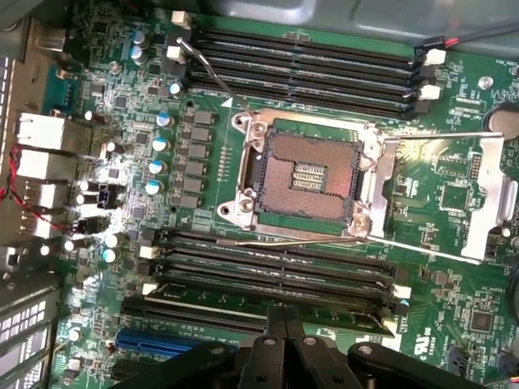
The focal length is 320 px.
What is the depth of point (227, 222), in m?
0.199
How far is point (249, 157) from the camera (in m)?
0.197
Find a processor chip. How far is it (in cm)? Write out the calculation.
Pixel: (310, 173)
Edges: (263, 170), (355, 184)
Size in pixels = sqrt((355 - 263)^2 + (184 - 170)^2) = 93 px
Actual size: about 5.7 cm
Depth = focal length * actual size / size in pixels = 320 * 5.7 / 93 = 19.6 cm
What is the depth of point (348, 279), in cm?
19.5
